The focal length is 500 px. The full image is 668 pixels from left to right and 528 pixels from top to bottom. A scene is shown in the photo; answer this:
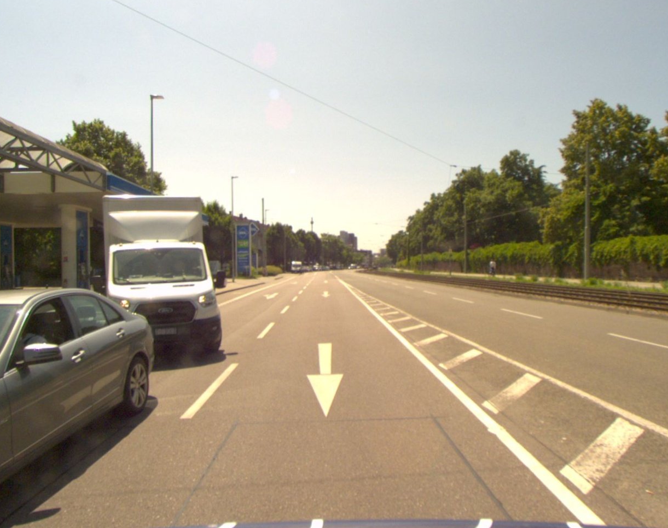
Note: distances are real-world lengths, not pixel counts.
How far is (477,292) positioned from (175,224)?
67.4 feet

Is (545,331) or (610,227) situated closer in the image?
(545,331)

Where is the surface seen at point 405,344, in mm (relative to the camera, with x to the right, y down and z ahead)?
(1443, 1655, 10159)

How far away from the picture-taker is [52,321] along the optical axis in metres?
4.23

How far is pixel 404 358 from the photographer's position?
884 centimetres

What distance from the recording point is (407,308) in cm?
1801

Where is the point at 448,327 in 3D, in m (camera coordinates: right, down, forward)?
(2.91, 1.62, 12.77)

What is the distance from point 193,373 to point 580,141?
147ft

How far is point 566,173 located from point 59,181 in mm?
41304

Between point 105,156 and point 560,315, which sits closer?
point 560,315

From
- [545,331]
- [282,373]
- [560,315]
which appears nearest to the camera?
[282,373]

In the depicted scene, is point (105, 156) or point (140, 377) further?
point (105, 156)

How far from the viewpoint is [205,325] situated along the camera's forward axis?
8468 millimetres

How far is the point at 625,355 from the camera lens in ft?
28.7

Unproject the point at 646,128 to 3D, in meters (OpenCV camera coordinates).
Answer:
(26.40, -11.46, 43.31)

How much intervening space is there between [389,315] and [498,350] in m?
6.72

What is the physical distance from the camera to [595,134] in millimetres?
42268

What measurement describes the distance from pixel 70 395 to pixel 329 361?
5235mm

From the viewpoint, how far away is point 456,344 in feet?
32.8

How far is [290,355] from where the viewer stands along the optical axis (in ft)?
31.2

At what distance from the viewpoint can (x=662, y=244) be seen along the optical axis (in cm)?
3143

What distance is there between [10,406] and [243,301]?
826 inches

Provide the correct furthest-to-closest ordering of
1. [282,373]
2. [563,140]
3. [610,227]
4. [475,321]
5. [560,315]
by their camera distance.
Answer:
[563,140]
[610,227]
[560,315]
[475,321]
[282,373]
